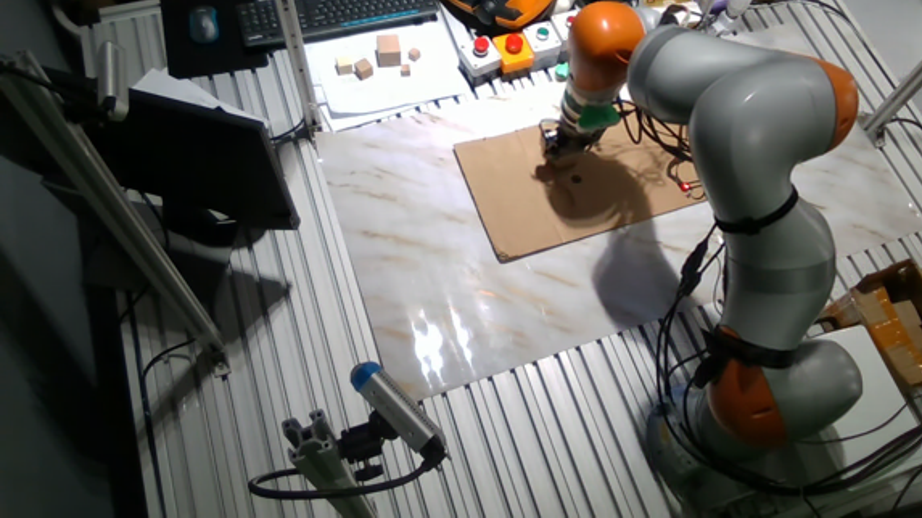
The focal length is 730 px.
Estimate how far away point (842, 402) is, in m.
0.974
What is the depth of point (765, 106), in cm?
83.8
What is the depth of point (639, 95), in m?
1.064
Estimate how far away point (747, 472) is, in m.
1.151
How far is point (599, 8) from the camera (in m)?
1.161
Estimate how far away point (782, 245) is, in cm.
89.8
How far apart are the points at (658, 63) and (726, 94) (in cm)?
17.8
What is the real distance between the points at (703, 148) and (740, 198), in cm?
7.5
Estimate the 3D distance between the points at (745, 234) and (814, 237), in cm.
8.3
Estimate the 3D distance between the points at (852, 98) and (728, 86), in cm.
15.4
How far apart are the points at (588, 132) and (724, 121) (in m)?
0.583
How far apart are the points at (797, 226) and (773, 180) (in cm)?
7.0
